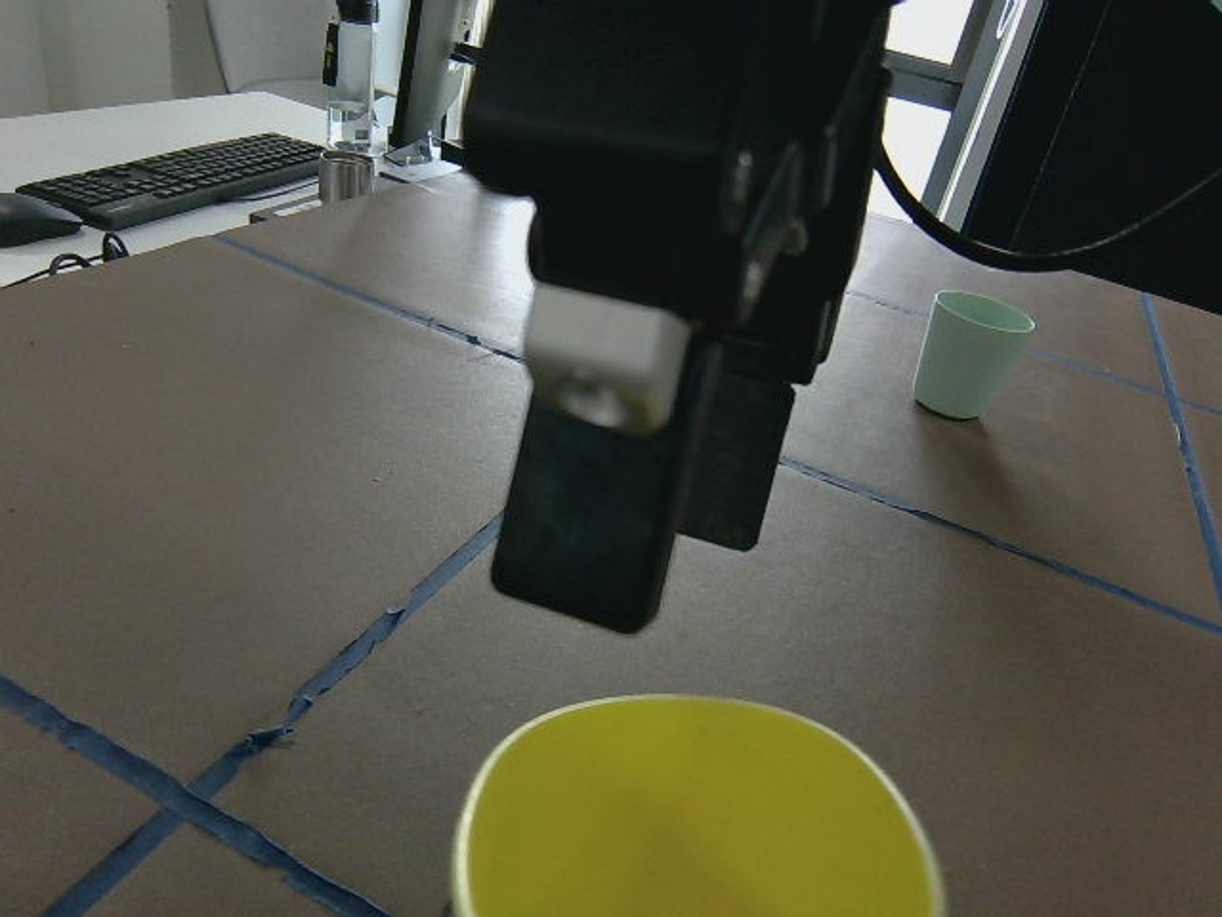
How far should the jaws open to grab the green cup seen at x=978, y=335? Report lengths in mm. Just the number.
66

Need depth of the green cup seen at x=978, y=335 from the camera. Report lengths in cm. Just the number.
66.3

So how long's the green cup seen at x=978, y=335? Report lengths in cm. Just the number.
10.1

